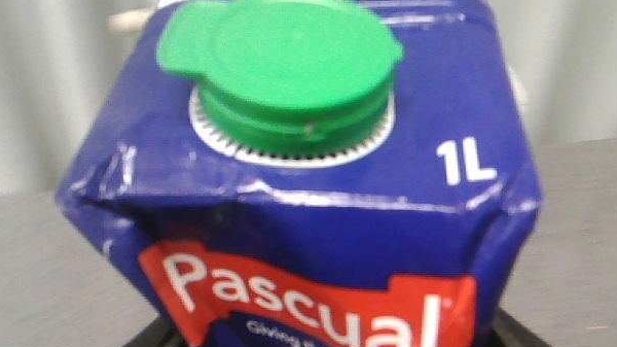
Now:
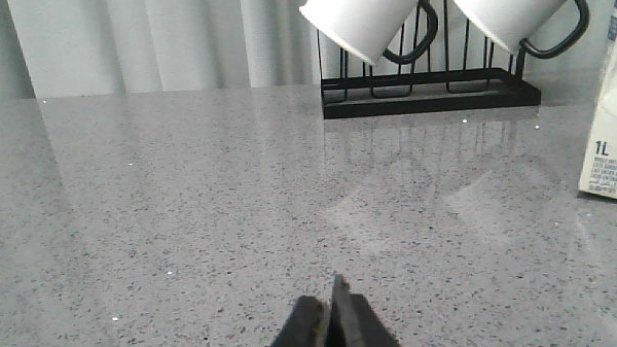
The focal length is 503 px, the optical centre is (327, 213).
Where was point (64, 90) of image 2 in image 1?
out of view
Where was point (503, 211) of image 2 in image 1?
out of view
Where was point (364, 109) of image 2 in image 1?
hidden
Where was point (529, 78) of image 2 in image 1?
hidden
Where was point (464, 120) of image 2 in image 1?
hidden
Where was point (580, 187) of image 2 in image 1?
out of view
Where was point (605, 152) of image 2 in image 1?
out of view
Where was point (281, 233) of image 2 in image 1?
out of view
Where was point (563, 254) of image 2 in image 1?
out of view
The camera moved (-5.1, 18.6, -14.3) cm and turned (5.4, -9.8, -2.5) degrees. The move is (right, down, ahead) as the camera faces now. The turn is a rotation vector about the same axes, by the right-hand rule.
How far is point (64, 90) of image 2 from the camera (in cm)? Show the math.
In image 1: out of view, so can't triangulate
Depth by eye ~ 69.8 cm
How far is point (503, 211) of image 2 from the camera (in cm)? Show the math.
In image 1: out of view, so can't triangulate
Depth by eye ~ 32.2 cm
